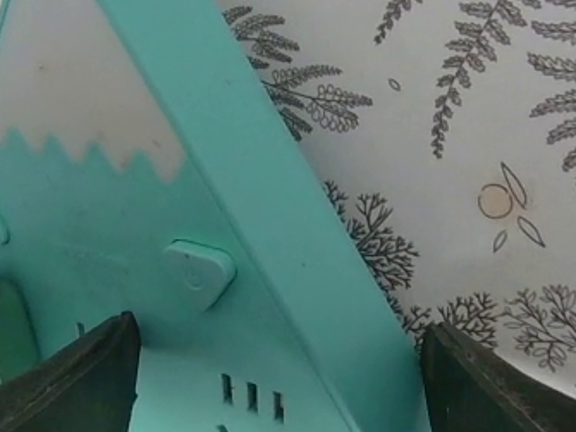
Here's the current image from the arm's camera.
Query: What's the distance from my viewpoint to the socket at x=164, y=181? Measure in cm. Return JSON.
Result: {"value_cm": 12.7}
Query: The spot at pixel x=114, y=179 is how far from the camera? Measure in cm. Return JSON.
Result: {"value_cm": 13.3}
Query: How far off is the spot at pixel x=563, y=174 from whoever took this picture? Measure in cm. Return JSON.
Result: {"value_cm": 13.7}
Query: How far from the camera would you say the spot at pixel x=540, y=186 is? Measure in cm. Return JSON.
Result: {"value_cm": 13.9}
Query: Give me the depth of the spot at pixel x=171, y=183. Measure in cm. Return JSON.
Result: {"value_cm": 12.6}
Query: How far does the camera sit from the spot at pixel x=234, y=271? Measure in cm. Return JSON.
Result: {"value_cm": 12.5}
